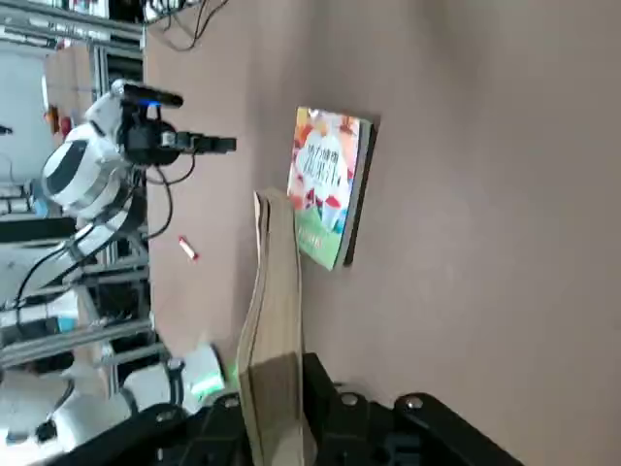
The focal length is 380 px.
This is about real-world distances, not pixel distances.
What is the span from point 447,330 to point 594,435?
0.558 feet

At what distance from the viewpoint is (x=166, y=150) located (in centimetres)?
57.0

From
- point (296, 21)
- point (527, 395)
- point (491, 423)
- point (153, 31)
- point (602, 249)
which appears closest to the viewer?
point (602, 249)

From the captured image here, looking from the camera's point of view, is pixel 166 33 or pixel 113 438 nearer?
pixel 113 438

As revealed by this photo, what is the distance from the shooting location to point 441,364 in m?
0.49

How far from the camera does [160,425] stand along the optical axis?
3.93 inches

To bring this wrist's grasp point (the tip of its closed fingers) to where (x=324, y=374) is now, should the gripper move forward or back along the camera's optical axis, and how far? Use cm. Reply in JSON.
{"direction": "back", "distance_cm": 2.6}

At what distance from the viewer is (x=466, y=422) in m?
0.10

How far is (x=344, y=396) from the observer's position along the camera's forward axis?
0.367 ft

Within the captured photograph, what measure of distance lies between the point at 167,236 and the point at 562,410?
1.24 meters

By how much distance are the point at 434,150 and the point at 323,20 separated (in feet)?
0.99

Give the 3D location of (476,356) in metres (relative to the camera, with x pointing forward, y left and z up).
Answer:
(0.453, -0.200, -0.148)

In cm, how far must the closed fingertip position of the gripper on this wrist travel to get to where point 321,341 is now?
55.8

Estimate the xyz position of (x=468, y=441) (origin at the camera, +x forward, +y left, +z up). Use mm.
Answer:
(90, -38, -50)

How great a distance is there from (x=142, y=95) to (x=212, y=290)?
0.62 meters

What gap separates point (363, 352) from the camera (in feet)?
2.00

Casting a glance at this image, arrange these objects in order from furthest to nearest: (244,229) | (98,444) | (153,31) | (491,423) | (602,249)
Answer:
(153,31), (244,229), (491,423), (602,249), (98,444)

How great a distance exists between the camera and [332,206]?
60.1cm

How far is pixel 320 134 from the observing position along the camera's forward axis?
60.5 cm

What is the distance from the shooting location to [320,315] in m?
0.69

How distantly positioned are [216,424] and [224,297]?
0.94 meters

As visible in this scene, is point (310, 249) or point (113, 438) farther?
point (310, 249)

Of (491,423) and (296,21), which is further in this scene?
(296,21)

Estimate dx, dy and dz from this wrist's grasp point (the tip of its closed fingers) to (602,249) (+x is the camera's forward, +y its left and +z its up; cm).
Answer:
(18.9, -27.7, 4.1)

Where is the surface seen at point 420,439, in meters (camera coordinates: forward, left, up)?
(0.091, -0.027, -0.050)

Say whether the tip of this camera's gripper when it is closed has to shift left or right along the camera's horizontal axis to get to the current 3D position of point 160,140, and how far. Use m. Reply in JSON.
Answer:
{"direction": "left", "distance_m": 0.217}

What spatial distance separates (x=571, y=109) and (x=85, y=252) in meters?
0.77
